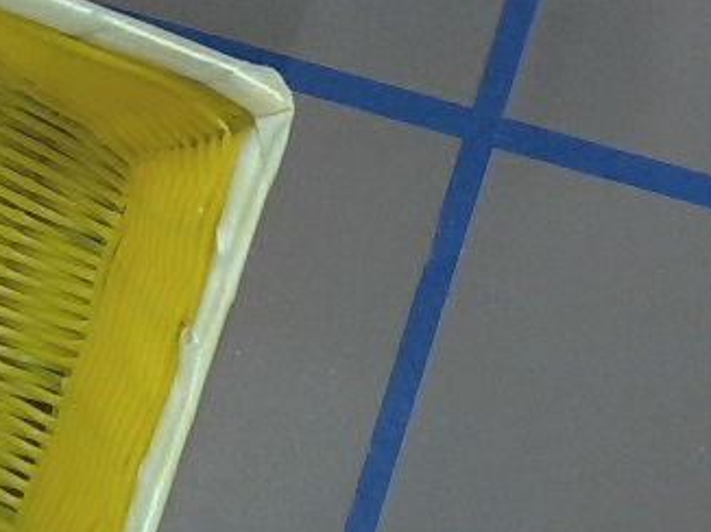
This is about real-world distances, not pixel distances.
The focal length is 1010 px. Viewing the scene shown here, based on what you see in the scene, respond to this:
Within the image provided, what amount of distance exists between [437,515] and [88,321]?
12.8cm

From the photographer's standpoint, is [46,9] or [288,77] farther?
[288,77]

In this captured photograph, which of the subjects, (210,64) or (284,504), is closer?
(210,64)

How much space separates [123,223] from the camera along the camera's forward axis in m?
0.30

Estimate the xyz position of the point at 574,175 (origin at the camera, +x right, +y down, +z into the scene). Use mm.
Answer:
(68, -29, 327)

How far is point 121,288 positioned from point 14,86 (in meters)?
0.07

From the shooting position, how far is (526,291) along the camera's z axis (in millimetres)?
329

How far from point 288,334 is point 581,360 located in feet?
0.31

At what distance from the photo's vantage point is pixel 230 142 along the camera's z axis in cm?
25.0

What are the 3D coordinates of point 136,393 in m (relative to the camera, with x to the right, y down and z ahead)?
(-0.058, 0.034, 0.266)

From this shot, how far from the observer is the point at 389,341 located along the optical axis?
1.066ft

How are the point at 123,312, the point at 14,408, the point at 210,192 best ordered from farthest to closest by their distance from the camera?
1. the point at 14,408
2. the point at 123,312
3. the point at 210,192

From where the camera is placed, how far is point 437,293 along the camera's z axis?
325 mm

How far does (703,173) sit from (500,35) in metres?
0.08

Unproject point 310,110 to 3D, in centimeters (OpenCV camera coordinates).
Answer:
(-1.4, -4.9, 31.5)

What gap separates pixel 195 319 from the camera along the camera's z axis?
0.25m

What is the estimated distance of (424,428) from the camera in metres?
0.33

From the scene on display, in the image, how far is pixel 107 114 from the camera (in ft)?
0.91

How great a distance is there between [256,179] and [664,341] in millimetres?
158

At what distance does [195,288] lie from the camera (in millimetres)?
251

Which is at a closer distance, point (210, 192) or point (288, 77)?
point (210, 192)

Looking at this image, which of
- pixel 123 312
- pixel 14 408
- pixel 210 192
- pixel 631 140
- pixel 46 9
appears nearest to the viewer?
pixel 46 9
